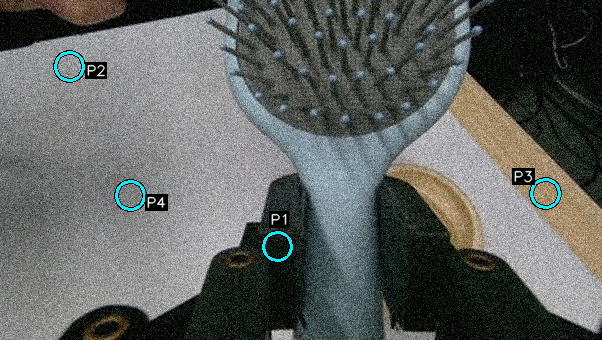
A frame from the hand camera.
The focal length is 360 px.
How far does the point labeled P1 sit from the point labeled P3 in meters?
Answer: 0.446 metres
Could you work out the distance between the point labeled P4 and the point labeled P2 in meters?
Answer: 0.200 metres
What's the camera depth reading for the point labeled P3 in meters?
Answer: 0.409 metres
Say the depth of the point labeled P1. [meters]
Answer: 0.069 metres
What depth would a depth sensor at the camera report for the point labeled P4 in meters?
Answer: 0.339 metres
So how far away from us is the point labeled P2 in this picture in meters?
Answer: 0.420 metres
